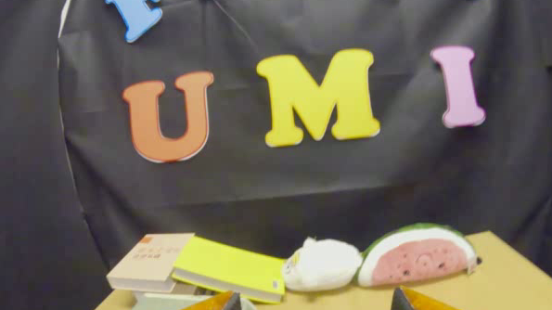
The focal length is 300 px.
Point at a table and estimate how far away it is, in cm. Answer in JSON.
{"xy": [532, 293], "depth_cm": 46.9}
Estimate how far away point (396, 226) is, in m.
0.894
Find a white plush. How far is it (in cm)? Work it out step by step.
Pixel: (322, 264)
Opposite edges: (283, 265), (360, 265)
Span in the image = 360 - 283 = 77 px
Physical span: about 17.5 cm
Depth = focal length * physical span / span in the image = 300 * 17.5 / 77 = 68.2 cm
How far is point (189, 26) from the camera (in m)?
0.800
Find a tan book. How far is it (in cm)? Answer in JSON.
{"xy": [148, 262], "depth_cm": 56.5}
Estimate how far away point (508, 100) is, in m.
0.850
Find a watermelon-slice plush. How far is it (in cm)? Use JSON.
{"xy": [419, 258], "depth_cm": 61.3}
